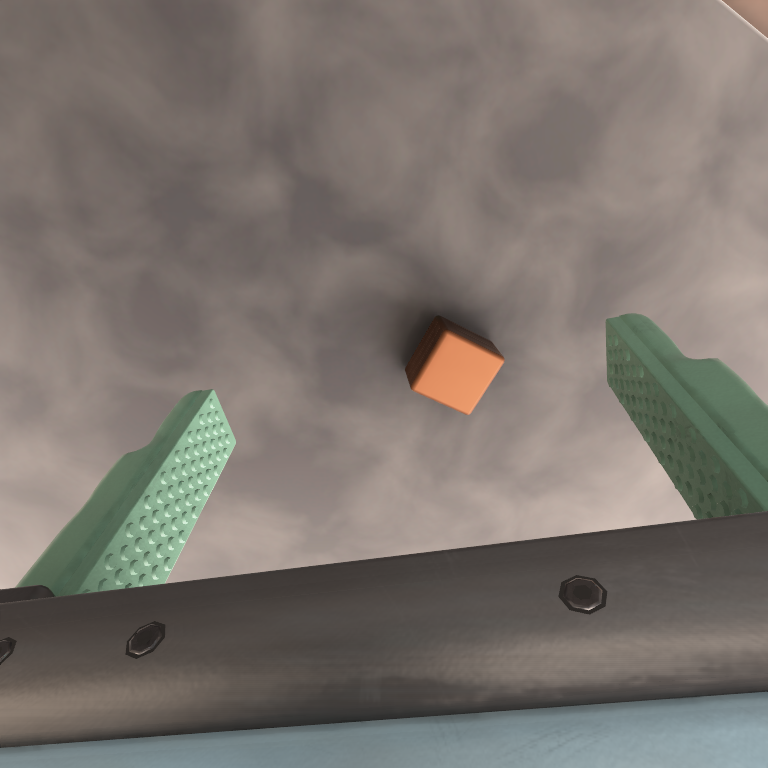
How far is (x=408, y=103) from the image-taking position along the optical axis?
0.19 metres

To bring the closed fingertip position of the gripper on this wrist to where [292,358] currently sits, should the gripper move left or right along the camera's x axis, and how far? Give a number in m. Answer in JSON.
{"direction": "left", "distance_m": 0.046}

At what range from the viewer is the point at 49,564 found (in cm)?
10.0

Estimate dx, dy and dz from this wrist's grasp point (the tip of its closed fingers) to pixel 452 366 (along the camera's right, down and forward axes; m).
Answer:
(0.022, -0.007, 0.064)

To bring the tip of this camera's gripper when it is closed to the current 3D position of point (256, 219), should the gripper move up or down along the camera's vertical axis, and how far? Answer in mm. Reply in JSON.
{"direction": "up", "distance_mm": 64}

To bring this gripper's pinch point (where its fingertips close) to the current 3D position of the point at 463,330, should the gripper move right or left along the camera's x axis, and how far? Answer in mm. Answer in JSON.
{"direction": "right", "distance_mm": 27}

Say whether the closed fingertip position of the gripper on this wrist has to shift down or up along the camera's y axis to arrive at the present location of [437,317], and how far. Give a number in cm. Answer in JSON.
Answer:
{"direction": "up", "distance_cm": 2.9}

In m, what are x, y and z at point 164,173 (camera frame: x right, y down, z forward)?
(-0.081, -0.078, 0.197)

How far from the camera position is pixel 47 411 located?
0.23 meters

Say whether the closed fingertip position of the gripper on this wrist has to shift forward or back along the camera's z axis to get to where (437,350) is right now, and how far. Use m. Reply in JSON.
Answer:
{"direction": "forward", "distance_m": 0.060}

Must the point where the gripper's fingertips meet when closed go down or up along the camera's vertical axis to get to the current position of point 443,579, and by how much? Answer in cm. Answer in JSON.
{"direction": "down", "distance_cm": 2.2}

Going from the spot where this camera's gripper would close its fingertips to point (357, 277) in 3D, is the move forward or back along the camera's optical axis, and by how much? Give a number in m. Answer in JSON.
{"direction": "forward", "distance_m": 0.067}

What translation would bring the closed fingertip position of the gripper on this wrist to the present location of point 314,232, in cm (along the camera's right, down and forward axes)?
(-3.4, -6.0, 5.8)

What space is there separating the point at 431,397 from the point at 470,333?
0.03 meters

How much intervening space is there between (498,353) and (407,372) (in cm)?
4.0

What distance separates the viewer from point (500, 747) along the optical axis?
4.4cm

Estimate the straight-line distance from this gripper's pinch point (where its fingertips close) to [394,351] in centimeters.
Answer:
8.4

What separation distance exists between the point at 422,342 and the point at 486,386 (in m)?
0.03

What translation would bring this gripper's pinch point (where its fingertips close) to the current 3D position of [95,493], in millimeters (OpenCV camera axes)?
(-71, 24, -34)

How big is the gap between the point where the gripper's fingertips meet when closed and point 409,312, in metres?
0.08
